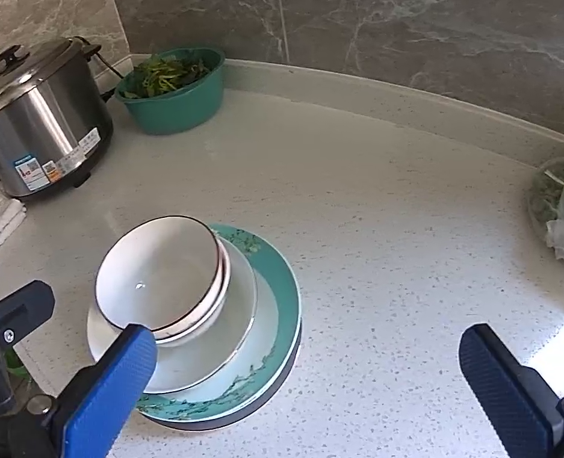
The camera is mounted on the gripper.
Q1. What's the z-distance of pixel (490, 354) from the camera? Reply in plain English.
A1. Roughly 82 millimetres.

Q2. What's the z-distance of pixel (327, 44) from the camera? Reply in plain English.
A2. Roughly 481 millimetres.

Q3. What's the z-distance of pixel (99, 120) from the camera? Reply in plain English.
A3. Roughly 525 millimetres.

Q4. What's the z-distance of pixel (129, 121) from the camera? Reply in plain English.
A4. Roughly 640 millimetres.

